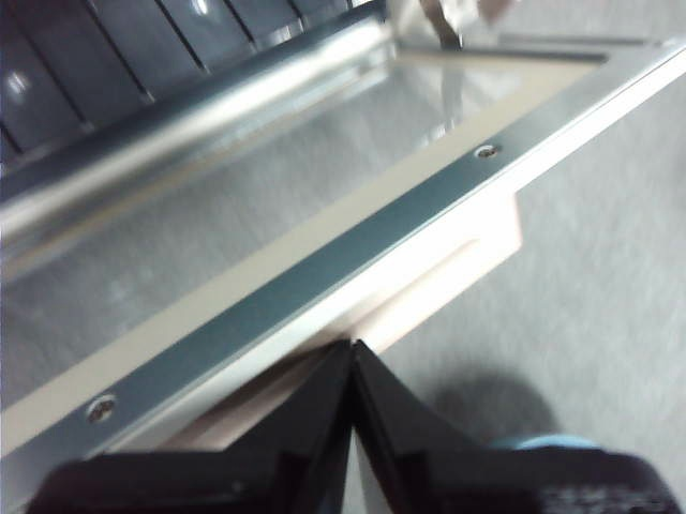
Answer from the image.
1. Depth ordering question: point (637, 247) in front of point (115, 289) relative to the camera? (Y/N)
N
2. Point (506, 419) — depth? (Unit: centimeters)
31.0
3. Which is more close to camera, point (240, 333) or point (656, 365)?
point (240, 333)
4. Need the farther of point (381, 250) and point (432, 303) from the camera.
point (432, 303)
5. Measure the straight-line distance from point (656, 365) to point (637, 247). (Unit: centimeters)
8.3
6. How far from point (240, 333) is point (115, 289)? (Unit: centimeters)
16.9
7. need distance point (381, 250) to point (432, 303)
(Unit: centimeters)
4.2
